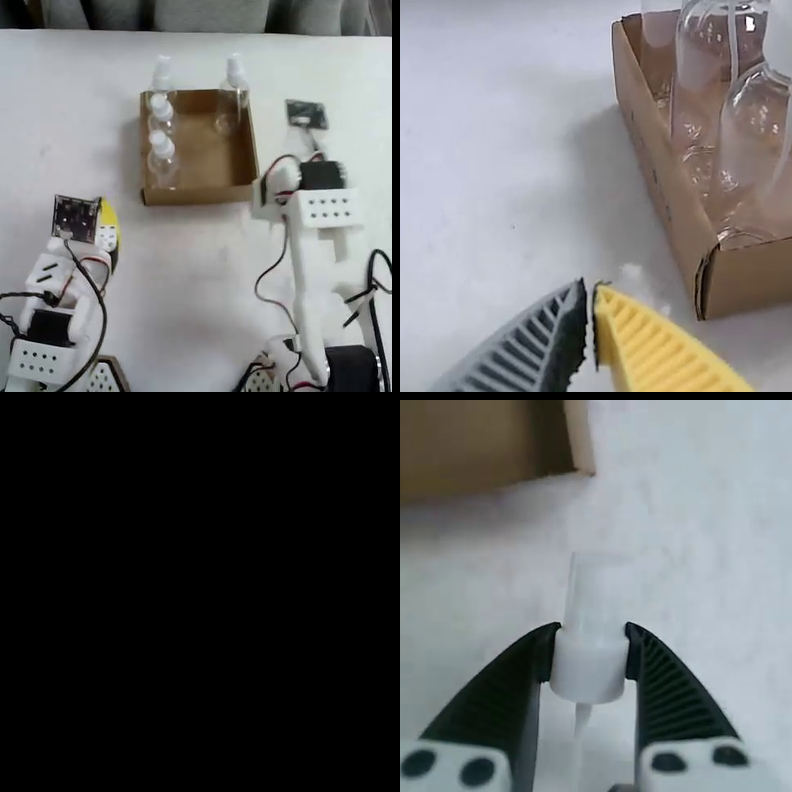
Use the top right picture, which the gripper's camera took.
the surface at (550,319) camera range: 4.4 inches
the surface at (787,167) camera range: 6.7 inches
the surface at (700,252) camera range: 7.5 inches
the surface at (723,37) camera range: 7.6 inches
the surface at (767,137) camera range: 6.4 inches
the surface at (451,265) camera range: 9.8 inches
